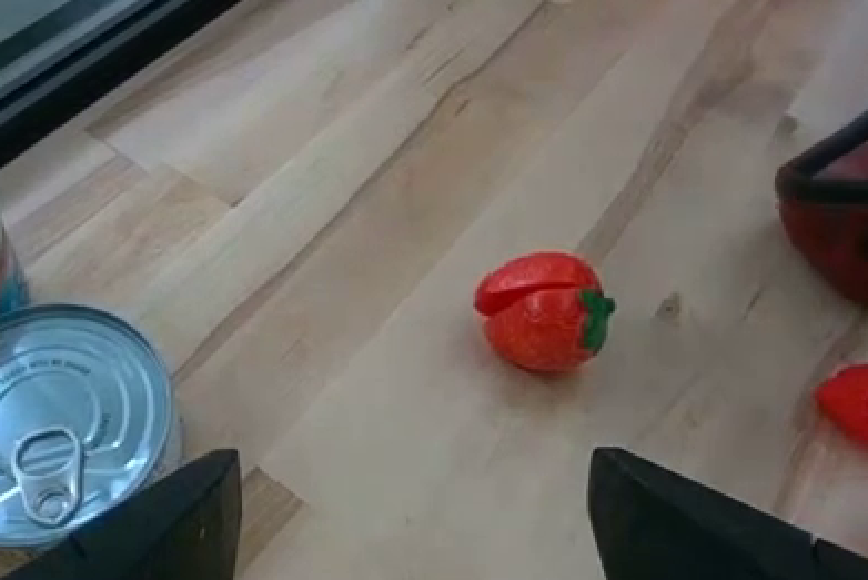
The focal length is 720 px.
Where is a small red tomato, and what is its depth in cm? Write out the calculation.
Pixel: (542, 301)
Opposite edges: (492, 346), (597, 280)
Span in the image = sqrt((597 - 492)**2 + (346 - 280)**2) = 124 px
Physical span ~ 4.5 cm
Distance from the camera = focal length * physical span / span in the image = 720 * 4.5 / 124 = 26.1 cm
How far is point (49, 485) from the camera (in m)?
0.22
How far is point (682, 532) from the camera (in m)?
0.08
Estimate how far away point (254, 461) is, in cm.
26.2
